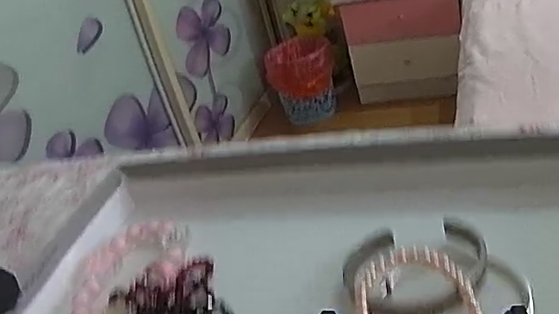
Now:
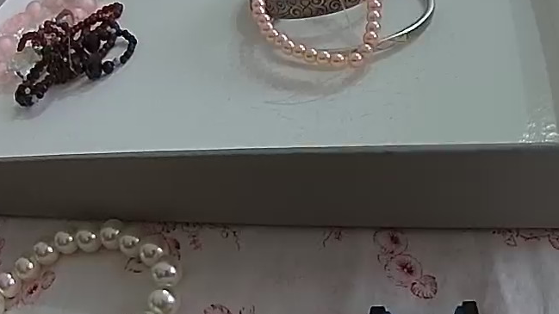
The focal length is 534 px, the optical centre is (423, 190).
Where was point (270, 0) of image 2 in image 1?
[372, 300]
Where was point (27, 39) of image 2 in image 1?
[118, 296]
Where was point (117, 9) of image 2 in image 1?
[208, 266]
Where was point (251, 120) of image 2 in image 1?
out of view
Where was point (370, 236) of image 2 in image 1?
out of view
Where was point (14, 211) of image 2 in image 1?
out of view
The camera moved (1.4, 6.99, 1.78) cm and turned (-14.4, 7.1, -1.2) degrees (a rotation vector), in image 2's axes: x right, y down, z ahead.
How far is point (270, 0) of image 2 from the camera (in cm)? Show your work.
Same point in image 1: (372, 300)
Lens distortion: too large to triangulate
Estimated depth ≈ 20.7 cm
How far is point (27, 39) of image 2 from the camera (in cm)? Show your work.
Same point in image 1: (118, 296)
Lens distortion: too large to triangulate
Estimated depth ≈ 20.9 cm
